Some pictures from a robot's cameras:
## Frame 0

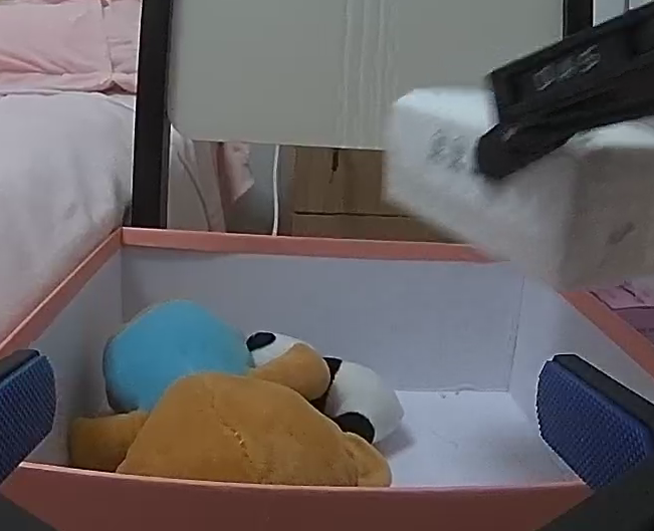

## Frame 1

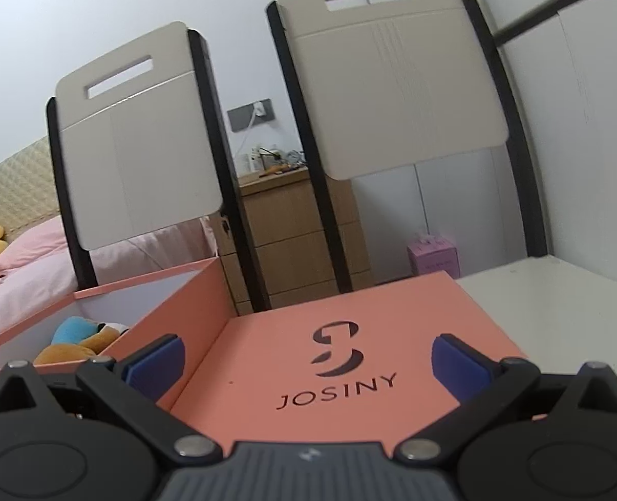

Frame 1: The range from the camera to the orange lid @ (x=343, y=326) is 0.41 meters.
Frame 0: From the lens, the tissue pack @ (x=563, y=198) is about 0.25 meters away.
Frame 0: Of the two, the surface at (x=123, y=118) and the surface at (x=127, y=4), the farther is the surface at (x=127, y=4).
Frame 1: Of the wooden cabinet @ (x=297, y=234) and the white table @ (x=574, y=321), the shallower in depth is the white table.
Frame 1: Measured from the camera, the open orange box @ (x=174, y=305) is 0.38 meters away.
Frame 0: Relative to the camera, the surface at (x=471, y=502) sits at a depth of 0.22 meters.
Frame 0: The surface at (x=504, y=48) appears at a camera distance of 0.54 meters.
